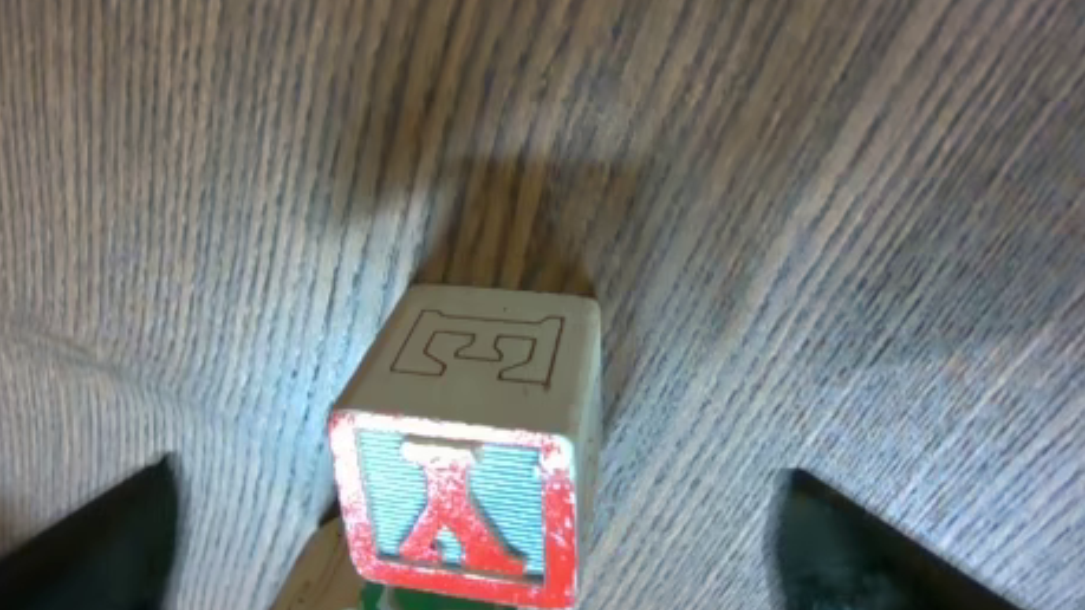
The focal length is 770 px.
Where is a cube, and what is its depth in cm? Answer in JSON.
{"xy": [466, 412], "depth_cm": 8.8}
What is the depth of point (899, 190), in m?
0.094
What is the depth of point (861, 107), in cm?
9.1
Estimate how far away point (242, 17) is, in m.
0.105
